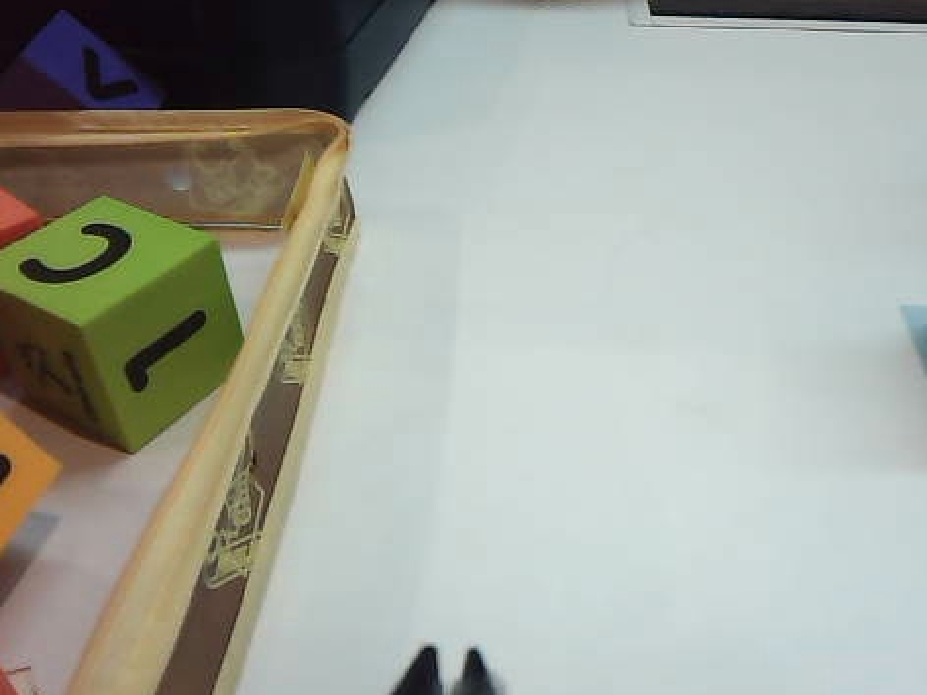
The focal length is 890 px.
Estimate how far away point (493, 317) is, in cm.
33.9
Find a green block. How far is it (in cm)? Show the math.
Location: (110, 305)
Edge pixels: (17, 376), (222, 268)
Span in pixels = √((222 − 17)² + (376 − 268)²) = 232 px
Actual span ≈ 7.1 cm
Distance = focal length × actual span ÷ span in pixels = 890 × 7.1 ÷ 232 = 27.2 cm
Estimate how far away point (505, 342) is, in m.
0.33
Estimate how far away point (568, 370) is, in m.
0.32
